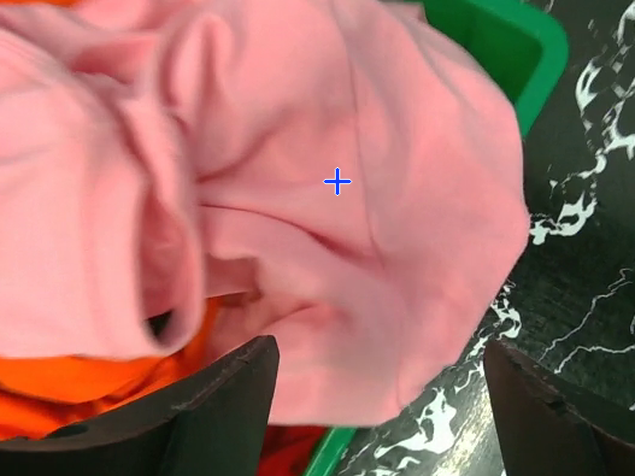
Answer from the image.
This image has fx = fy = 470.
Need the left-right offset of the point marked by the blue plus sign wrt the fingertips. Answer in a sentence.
To line the gripper up with the point marked by the blue plus sign, it needs to move 0.018 m to the left.

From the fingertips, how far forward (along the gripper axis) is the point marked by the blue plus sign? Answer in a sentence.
Along where the gripper points, the separation between its tips and the point marked by the blue plus sign is 0.072 m.

